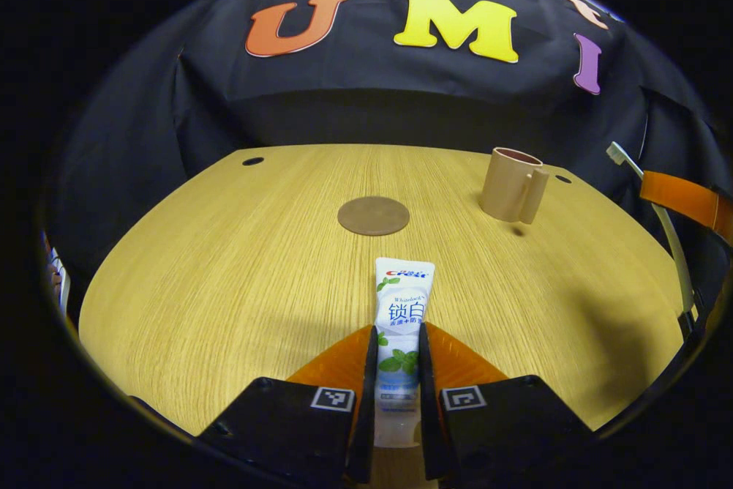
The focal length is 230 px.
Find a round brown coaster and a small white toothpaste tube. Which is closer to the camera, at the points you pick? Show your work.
Round brown coaster: pixel (371, 215), depth ≈ 28.6 cm
Small white toothpaste tube: pixel (404, 275), depth ≈ 16.6 cm
Comparison: 16.6 < 28.6
Answer: small white toothpaste tube
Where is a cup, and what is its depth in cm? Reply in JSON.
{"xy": [517, 176], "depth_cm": 25.8}
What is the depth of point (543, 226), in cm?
30.6
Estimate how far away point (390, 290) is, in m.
0.158
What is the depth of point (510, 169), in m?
0.257
